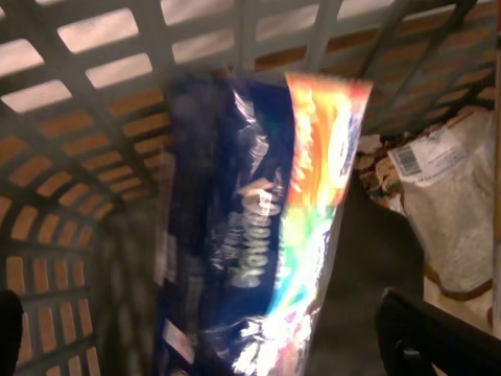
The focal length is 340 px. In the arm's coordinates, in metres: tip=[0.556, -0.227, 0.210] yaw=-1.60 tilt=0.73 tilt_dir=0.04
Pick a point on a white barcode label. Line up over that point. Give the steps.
White barcode label: pixel (427, 158)
Spot straight below the gripper: (216, 299)
Offset right in the image ≈ 0.157 m
Offset up in the image ≈ 0.101 m
Image right, in the arm's axes = (cos(yaw), sin(yaw)) = (cos(-1.60), sin(-1.60)) = (-0.029, -1.000)
Image up, in the arm's axes = (-sin(yaw), cos(yaw)) = (1.000, -0.029)
Move = offset right × image right + offset up × image up = 0.157 × (-0.029, -1.000) + 0.101 × (1.000, -0.029) = (0.096, -0.160) m
Goal = tip + move = (0.556, -0.227) + (0.096, -0.160) = (0.652, -0.387) m
Distance to move = √(0.096² + (-0.160)²) = 0.187 m
Lined up before moving (within 0.02 m)? 0.187 ≥ 0.02, so no
